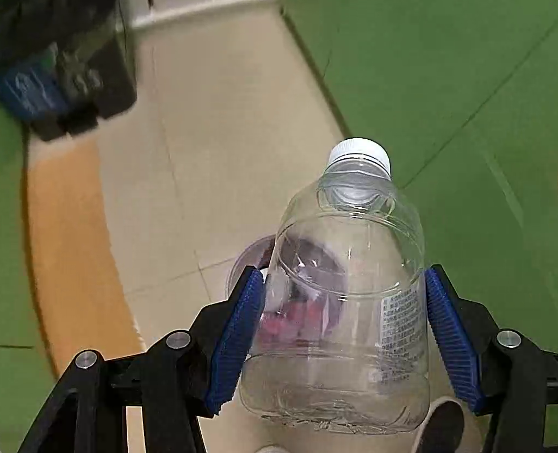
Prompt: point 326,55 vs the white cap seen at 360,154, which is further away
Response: Point 326,55

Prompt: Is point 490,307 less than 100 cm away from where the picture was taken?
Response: Yes

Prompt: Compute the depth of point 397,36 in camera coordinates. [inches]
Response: 19.1 in

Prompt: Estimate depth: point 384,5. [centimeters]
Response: 47.9 cm

